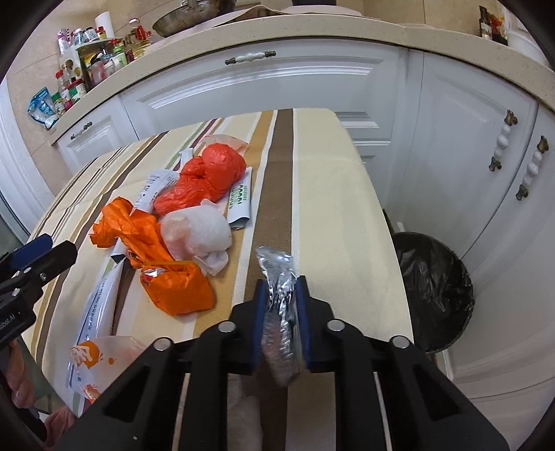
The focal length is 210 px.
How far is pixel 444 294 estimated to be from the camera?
36.8 centimetres

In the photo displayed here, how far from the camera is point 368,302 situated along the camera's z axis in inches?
4.76

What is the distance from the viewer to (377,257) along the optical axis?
0.14 m

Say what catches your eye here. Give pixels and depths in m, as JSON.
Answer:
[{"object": "black-lined bin", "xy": [437, 288], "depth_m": 0.383}, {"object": "crumpled silver foil wrapper", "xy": [278, 278], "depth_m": 0.123}, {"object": "white plastic wad", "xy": [198, 232], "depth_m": 0.125}, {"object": "red bag", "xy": [205, 180], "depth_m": 0.183}, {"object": "striped counter", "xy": [330, 194], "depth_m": 0.188}, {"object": "larger orange bag", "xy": [177, 288], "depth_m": 0.108}]

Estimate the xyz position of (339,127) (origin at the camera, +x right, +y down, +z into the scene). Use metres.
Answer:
(0.090, -0.163, 0.289)

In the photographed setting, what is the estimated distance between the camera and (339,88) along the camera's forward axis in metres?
0.45

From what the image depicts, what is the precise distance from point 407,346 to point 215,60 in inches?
23.15

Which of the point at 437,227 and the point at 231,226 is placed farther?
the point at 437,227

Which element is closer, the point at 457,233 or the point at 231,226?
the point at 231,226

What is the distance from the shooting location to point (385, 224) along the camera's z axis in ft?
0.55

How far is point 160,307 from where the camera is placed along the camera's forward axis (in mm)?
128

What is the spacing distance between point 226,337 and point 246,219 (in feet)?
0.38

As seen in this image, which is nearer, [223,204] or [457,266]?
[223,204]

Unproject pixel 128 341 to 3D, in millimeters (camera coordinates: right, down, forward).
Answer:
(-115, 82, 116)

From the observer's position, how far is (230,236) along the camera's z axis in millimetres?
154

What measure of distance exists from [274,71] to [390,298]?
1.751 feet

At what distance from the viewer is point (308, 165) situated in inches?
8.78

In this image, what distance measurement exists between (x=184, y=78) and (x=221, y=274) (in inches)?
20.80
